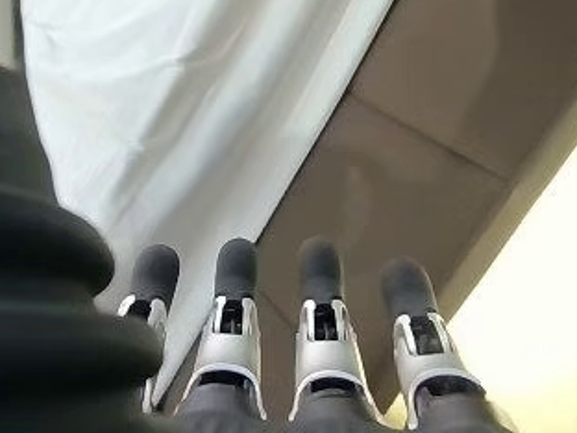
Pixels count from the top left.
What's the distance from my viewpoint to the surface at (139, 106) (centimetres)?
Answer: 48.8 cm
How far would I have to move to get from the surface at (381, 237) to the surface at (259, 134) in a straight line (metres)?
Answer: 0.151 m
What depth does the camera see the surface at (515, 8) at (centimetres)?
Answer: 46.3 cm
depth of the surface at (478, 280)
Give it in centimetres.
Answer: 51.8 cm
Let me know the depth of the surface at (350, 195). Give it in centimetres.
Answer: 52.8 cm
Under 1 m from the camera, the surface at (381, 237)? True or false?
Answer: true
